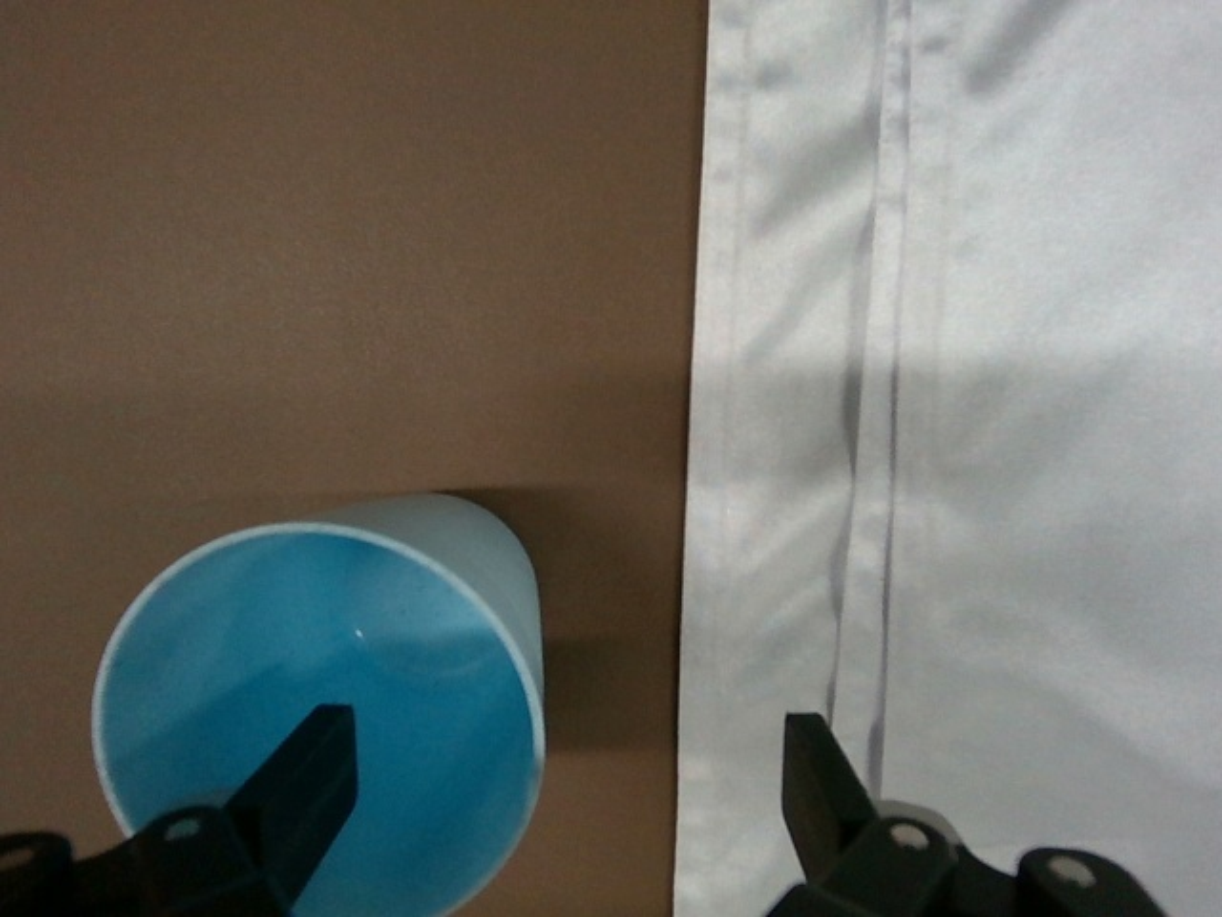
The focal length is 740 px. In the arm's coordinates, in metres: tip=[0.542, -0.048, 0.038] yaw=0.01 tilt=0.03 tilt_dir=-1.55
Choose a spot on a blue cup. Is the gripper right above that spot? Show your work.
Blue cup: at (392, 610)
Where the gripper would land: (580, 670)
Gap right in the picture ≈ -0.052 m
Gap up in the picture ≈ 0.020 m
Picture right, in the arm's axes = (cos(yaw), sin(yaw)) = (cos(0.01), sin(0.01)) = (1.000, 0.010)
Picture up, in the arm's axes = (-sin(yaw), cos(yaw)) = (-0.010, 1.000)
Move = gap right × picture right + gap up × picture up = -0.052 × (1.000, 0.010) + 0.020 × (-0.010, 1.000) = (-0.052, 0.019) m
New position = tip + move = (0.542, -0.048) + (-0.052, 0.019) = (0.490, -0.029) m
Distance to move = √((-0.052)² + 0.019²) = 0.055 m
Lined up (within 0.02 m)? 0.055 ≥ 0.02, so no
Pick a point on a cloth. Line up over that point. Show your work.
Cloth: at (957, 472)
Where the gripper would land: (580, 670)
Gap right in the picture ≈ 0.103 m
Gap up in the picture ≈ 0.054 m
Picture right, in the arm's axes = (cos(yaw), sin(yaw)) = (cos(0.01), sin(0.01)) = (1.000, 0.010)
Picture up, in the arm's axes = (-sin(yaw), cos(yaw)) = (-0.010, 1.000)
Move = gap right × picture right + gap up × picture up = 0.103 × (1.000, 0.010) + 0.054 × (-0.010, 1.000) = (0.102, 0.055) m
New position = tip + move = (0.542, -0.048) + (0.102, 0.055) = (0.644, 0.007) m
Distance to move = √(0.102² + 0.055²) = 0.116 m
Lined up already (within 0.02 m)? 0.116 ≥ 0.02, so no
